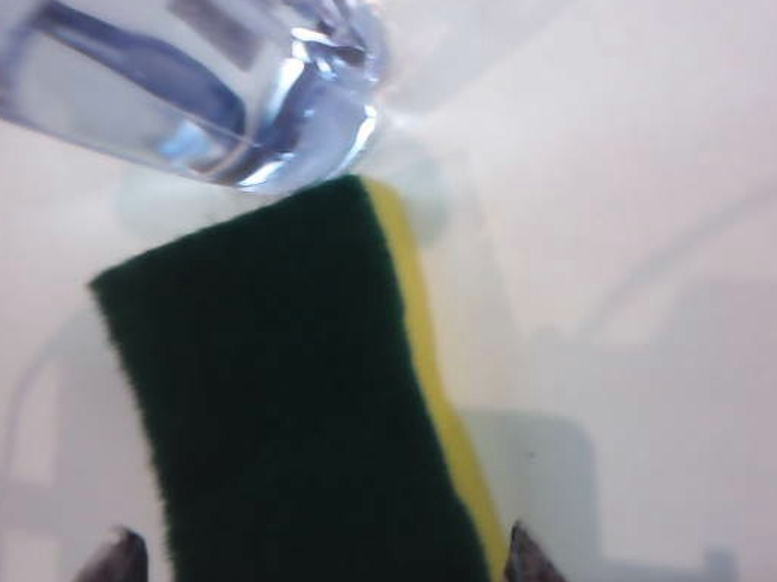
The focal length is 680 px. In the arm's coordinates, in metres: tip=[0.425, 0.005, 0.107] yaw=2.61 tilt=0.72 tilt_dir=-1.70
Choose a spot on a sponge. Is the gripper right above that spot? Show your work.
Sponge: at (328, 507)
Spot straight below the gripper: (420, 478)
Error right in the picture ~ -0.020 m
Error up in the picture ~ -0.008 m
Picture right, in the arm's axes = (cos(yaw), sin(yaw)) = (cos(2.61), sin(2.61)) = (-0.862, 0.507)
Picture up, in the arm's axes = (-sin(yaw), cos(yaw)) = (-0.507, -0.862)
Move = error right * picture right + error up * picture up = -0.020 * (-0.862, 0.507) + (-0.008) * (-0.507, -0.862) = (0.021, -0.003) m
New position = tip + move = (0.425, 0.005) + (0.021, -0.003) = (0.446, 0.002) m
Distance to move = sqrt(0.021**2 + (-0.003)**2) = 0.021 m
Lined up (within 0.02 m)? 0.021 >= 0.02, so no
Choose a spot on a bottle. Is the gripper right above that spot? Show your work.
Bottle: at (204, 47)
Spot straight below the gripper: (420, 478)
Error right in the picture ~ -0.022 m
Error up in the picture ~ 0.072 m
Picture right, in the arm's axes = (cos(yaw), sin(yaw)) = (cos(2.61), sin(2.61)) = (-0.862, 0.507)
Picture up, in the arm's axes = (-sin(yaw), cos(yaw)) = (-0.507, -0.862)
Move = error right * picture right + error up * picture up = -0.022 * (-0.862, 0.507) + 0.072 * (-0.507, -0.862) = (-0.018, -0.073) m
New position = tip + move = (0.425, 0.005) + (-0.018, -0.073) = (0.407, -0.068) m
Distance to move = sqrt((-0.018)**2 + (-0.073)**2) = 0.075 m
Lined up (within 0.02 m)? 0.075 >= 0.02, so no
